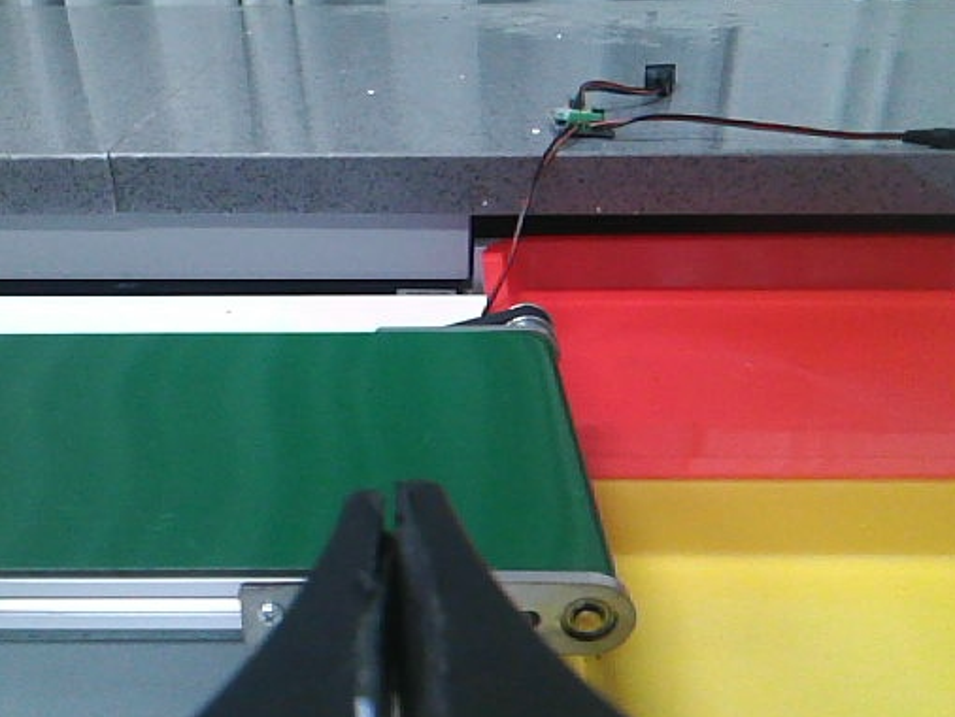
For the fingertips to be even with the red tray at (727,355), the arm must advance 37.8 cm.
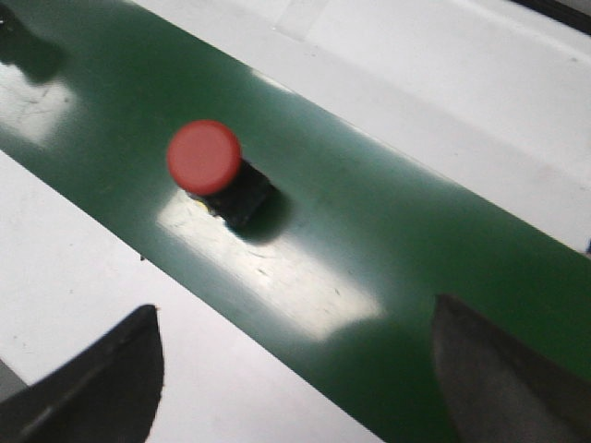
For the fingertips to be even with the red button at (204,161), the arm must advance 12.1 cm.
